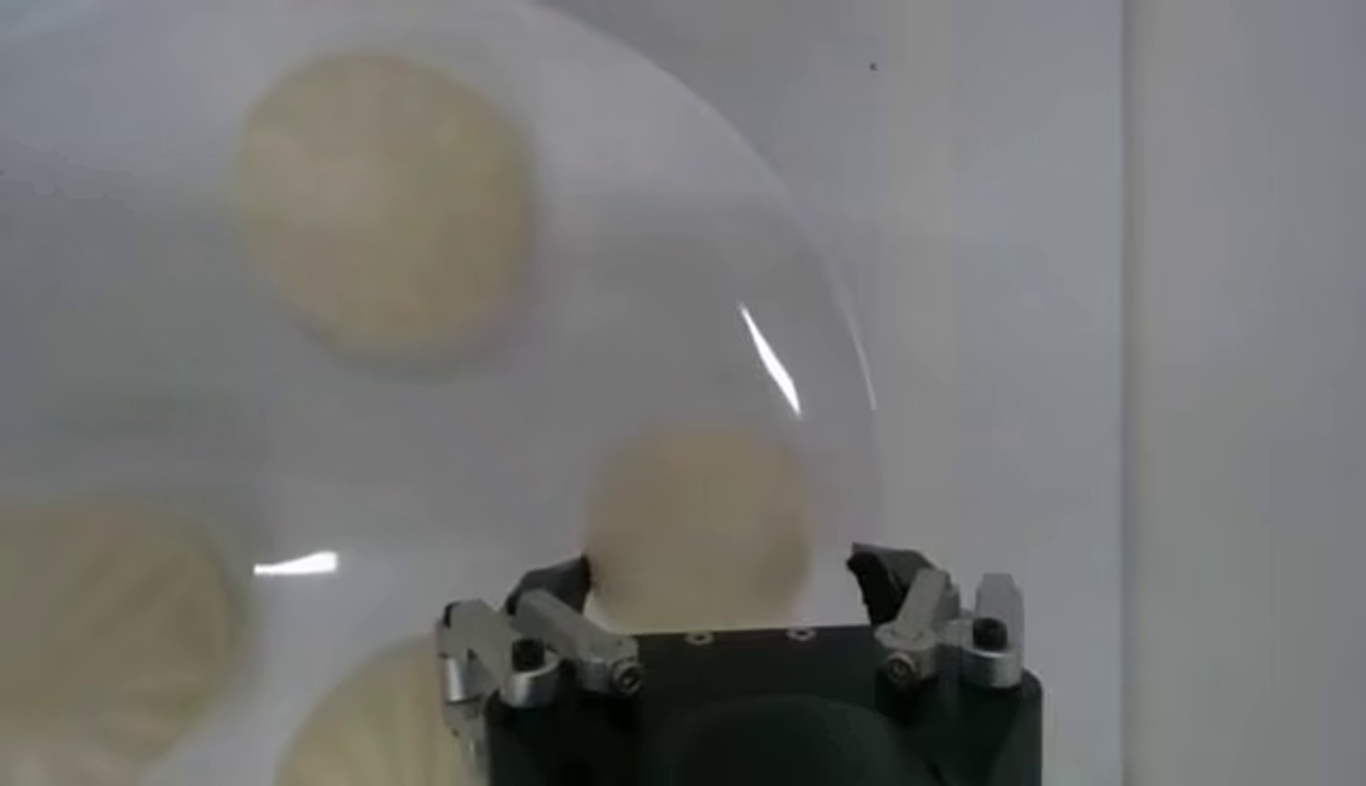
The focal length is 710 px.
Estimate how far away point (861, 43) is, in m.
0.303
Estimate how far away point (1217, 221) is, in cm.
32.5
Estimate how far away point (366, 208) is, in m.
0.216
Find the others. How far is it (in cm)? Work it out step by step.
Location: (387, 203)
Opposite edges: (353, 353), (412, 59)
Apparent size = √((412 - 353)² + (353 - 59)²) = 300 px
Real size ≈ 9.2 cm
Distance from the camera = focal length · real size / apparent size = 710 · 9.2 / 300 = 21.8 cm
